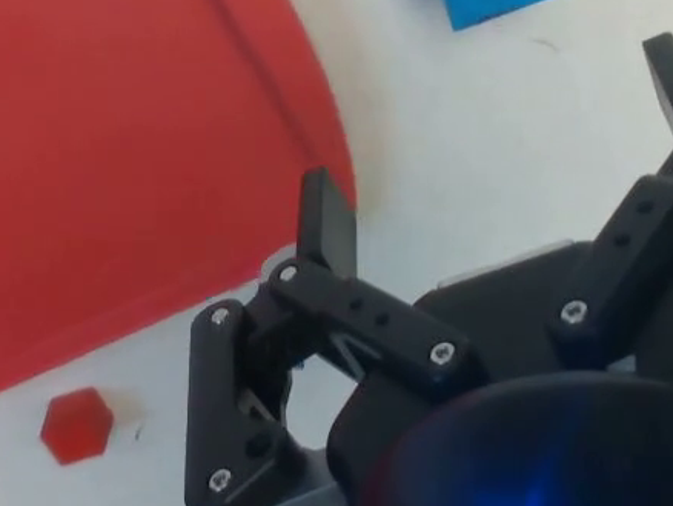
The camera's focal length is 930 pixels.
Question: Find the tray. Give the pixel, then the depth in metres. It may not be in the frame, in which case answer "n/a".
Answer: column 46, row 128, 0.458 metres

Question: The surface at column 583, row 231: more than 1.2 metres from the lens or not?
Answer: No.

